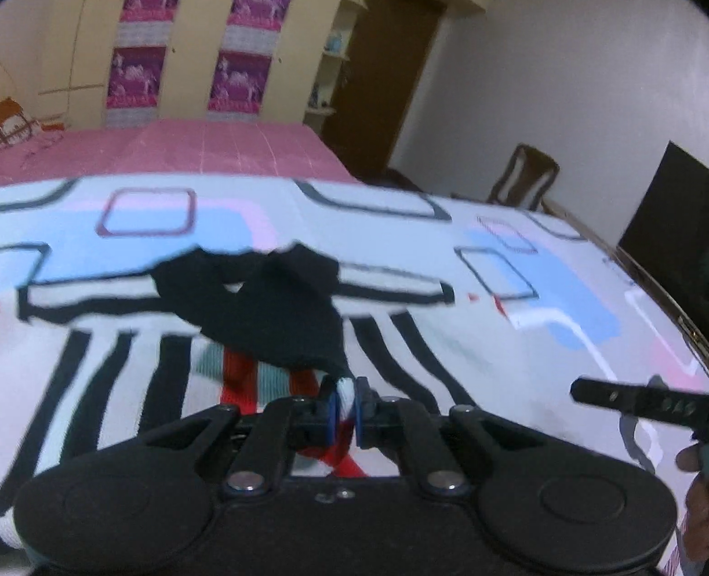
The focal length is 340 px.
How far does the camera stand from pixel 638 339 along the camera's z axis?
1.335ft

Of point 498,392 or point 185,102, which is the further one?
point 185,102

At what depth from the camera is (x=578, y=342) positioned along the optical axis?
34.6 cm

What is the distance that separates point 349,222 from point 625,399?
332 millimetres

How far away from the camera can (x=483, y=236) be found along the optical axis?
507mm

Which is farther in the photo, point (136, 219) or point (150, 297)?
point (136, 219)

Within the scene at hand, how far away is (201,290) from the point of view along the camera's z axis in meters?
0.225

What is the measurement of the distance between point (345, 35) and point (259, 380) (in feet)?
9.652

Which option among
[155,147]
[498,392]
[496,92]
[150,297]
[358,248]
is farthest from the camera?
[496,92]

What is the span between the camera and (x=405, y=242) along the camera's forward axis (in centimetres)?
39.7

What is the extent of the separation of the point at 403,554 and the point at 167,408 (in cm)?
15.2

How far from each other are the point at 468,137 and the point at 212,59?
2.005 meters

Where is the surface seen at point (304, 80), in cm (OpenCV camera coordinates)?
(-34.8, -147.7, 205.7)

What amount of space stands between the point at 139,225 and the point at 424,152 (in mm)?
3030

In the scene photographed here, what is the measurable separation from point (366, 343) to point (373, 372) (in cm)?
2.4

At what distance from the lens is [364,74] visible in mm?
2537

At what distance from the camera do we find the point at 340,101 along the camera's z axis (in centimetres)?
261.7

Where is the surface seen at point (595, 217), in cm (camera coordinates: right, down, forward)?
(141.9, -43.2, 159.8)

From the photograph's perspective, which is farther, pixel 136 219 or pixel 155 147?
pixel 155 147

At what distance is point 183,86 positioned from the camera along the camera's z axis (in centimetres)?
170.3

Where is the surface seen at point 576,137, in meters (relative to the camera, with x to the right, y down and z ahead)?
(1.385, -0.961, 1.629)

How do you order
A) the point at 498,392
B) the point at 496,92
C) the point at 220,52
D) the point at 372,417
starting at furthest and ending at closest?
the point at 496,92 → the point at 220,52 → the point at 498,392 → the point at 372,417

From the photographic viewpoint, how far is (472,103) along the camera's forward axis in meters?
2.356
